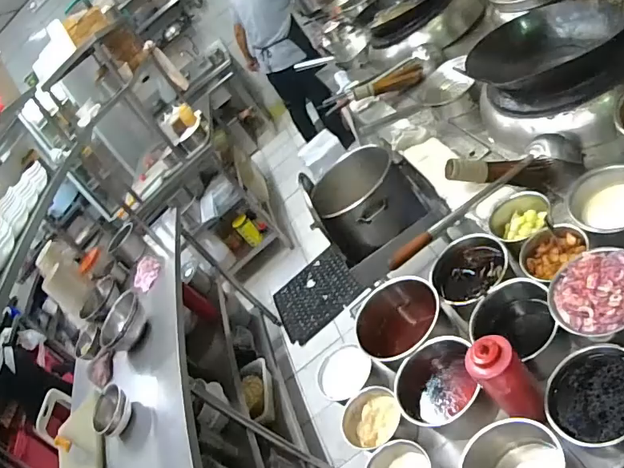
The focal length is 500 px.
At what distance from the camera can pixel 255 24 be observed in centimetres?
328.8

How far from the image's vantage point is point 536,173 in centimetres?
109.3

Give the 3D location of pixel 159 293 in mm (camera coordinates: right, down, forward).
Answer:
(-631, 226, 1918)

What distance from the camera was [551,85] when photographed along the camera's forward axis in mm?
1081

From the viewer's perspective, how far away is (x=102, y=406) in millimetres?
1488

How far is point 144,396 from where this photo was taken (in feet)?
4.88

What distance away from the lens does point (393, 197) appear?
2050 millimetres

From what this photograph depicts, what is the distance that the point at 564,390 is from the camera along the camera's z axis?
2.071ft

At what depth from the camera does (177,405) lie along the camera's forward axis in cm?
134.4

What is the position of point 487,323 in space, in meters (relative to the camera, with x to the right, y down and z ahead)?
(0.303, 0.160, 0.816)

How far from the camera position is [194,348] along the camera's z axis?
1.99 metres
